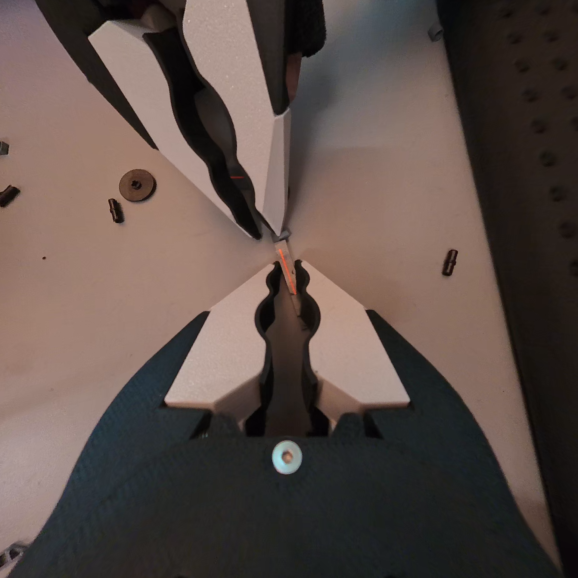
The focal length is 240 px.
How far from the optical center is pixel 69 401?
144mm

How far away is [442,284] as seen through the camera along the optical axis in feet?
0.492

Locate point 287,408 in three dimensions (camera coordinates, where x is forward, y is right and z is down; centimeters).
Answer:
(14.1, -0.1, 6.9)

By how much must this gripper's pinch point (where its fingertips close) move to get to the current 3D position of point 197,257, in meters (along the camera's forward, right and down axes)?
(0.006, -0.059, -0.005)

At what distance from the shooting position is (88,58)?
96mm

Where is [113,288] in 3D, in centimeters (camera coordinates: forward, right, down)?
(15.5, -11.3, 0.0)

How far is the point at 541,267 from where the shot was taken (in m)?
0.133

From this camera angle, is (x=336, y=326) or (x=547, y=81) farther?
(x=547, y=81)

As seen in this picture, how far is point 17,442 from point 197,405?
0.167 metres

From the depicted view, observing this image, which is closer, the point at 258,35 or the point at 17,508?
the point at 258,35

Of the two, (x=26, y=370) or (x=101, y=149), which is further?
(x=101, y=149)

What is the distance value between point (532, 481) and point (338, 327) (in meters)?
0.151

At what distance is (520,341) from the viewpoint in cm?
13.7

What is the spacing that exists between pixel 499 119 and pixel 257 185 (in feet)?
0.520

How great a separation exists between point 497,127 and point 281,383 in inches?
8.05

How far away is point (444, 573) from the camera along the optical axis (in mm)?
36

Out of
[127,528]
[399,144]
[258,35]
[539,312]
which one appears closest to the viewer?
[127,528]

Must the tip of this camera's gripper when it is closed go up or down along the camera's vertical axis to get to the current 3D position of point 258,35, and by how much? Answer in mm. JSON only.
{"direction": "up", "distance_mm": 65}

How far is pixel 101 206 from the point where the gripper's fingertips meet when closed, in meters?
0.135

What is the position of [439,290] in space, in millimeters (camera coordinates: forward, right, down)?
(150, 93, 1)

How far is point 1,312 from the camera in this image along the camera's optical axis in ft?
0.507

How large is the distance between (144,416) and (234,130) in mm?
106

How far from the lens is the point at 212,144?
0.120 metres

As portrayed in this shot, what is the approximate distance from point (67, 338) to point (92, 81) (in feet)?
0.456

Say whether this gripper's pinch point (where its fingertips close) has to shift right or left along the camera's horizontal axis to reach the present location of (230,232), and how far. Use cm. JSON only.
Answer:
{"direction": "left", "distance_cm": 3.9}

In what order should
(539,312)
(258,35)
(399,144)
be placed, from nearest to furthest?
1. (258,35)
2. (539,312)
3. (399,144)

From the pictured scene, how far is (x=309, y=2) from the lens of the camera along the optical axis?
87 millimetres
